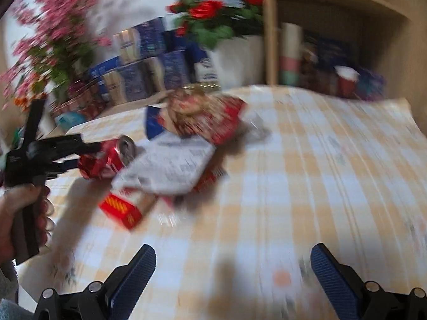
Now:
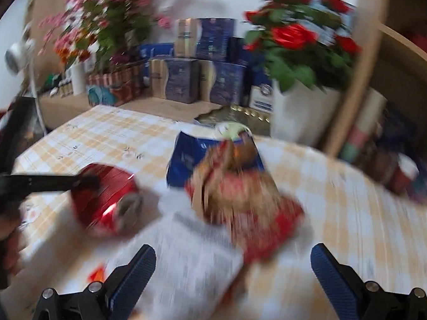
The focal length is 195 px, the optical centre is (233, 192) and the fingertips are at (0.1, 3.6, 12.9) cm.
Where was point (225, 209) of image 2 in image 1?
[188, 118]
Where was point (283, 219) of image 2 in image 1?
[229, 108]
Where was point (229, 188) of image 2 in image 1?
[186, 104]
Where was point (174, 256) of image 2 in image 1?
[161, 160]
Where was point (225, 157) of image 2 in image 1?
[179, 93]
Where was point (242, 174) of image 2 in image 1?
[193, 95]
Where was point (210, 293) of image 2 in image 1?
[192, 167]
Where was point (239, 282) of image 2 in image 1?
[217, 167]
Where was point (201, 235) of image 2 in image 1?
[178, 145]
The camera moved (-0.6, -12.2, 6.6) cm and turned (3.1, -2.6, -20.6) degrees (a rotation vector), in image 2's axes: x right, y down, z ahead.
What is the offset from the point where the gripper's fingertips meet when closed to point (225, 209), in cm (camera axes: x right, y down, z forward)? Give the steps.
In image 1: (188, 118)
Lens distortion: too large to triangulate
Depth by eye ≈ 20.0 cm
Right of the camera = (x − centre x) × depth ÷ focal length = (225 − 233) × 20.0 ÷ 195 = -0.8 cm
Down from the camera = (y − centre y) × depth ÷ focal length = (209 − 192) × 20.0 ÷ 195 = 1.7 cm
Offset = (right, down, depth) − fingertips = (-0.8, 1.7, 20.0) − (0.1, 3.6, 12.9) = (-0.9, -1.9, 7.1) cm
Is that point where the fingertips would close? no
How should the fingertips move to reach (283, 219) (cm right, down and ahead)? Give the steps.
In image 1: (229, 108)
Lens distortion: too large to triangulate
Depth by eye ≈ 19.4 cm
Right of the camera = (x − centre x) × depth ÷ focal length = (283 − 233) × 19.4 ÷ 195 = 5.0 cm
Down from the camera = (y − centre y) × depth ÷ focal length = (219 − 192) × 19.4 ÷ 195 = 2.7 cm
Offset = (right, down, depth) − fingertips = (5.0, 2.7, 19.4) − (0.1, 3.6, 12.9) = (4.9, -0.9, 6.5) cm
Is that point where the fingertips would close? no
